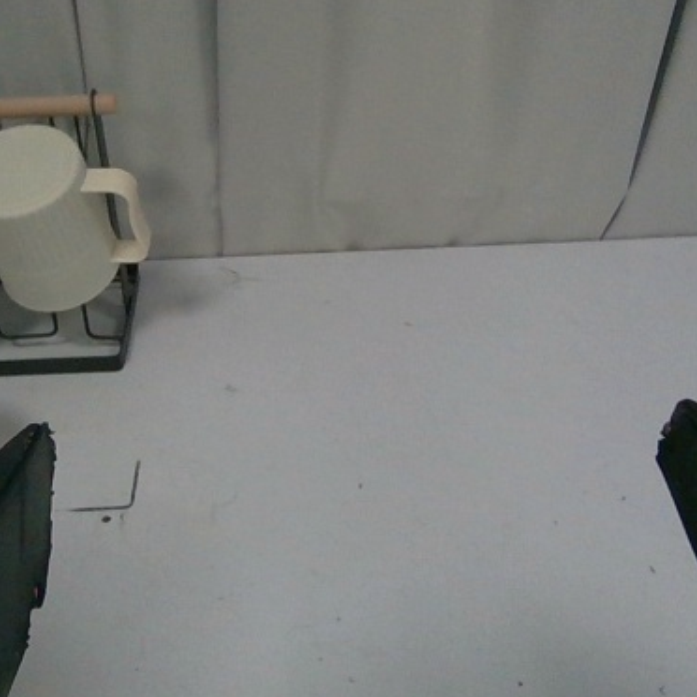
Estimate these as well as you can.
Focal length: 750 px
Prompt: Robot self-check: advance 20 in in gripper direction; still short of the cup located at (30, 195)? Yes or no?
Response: No

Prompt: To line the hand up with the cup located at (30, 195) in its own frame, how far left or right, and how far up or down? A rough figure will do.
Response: 6 in left, 4 in down.

